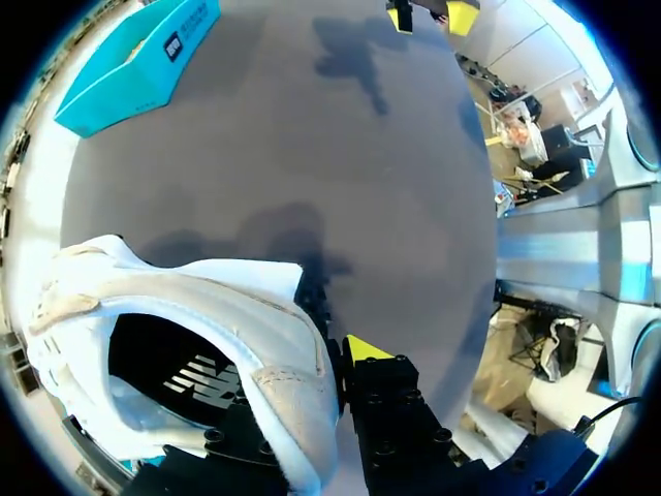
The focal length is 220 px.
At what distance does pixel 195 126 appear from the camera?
0.842ft

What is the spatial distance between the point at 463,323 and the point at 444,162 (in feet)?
0.952

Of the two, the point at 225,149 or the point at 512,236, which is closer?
the point at 225,149

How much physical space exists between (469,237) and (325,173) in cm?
26.8

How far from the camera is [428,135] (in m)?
0.315

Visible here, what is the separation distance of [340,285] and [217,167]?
0.242 metres

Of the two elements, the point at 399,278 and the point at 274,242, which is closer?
the point at 274,242

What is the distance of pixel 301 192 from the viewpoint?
28.5cm

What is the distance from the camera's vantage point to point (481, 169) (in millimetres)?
336

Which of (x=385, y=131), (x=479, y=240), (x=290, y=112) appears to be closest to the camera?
(x=290, y=112)

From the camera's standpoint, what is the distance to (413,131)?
310mm

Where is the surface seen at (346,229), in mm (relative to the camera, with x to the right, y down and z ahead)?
(24, -32, 295)

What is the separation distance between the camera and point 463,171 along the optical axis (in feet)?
1.072

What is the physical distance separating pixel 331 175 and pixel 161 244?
27.0 cm

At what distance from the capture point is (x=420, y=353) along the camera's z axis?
0.317 metres

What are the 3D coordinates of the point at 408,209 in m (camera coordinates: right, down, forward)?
(0.119, -0.066, 0.308)

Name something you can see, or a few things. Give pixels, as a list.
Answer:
- dark insole [176,366]
- shoe [196,299]

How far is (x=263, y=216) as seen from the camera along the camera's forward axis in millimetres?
278
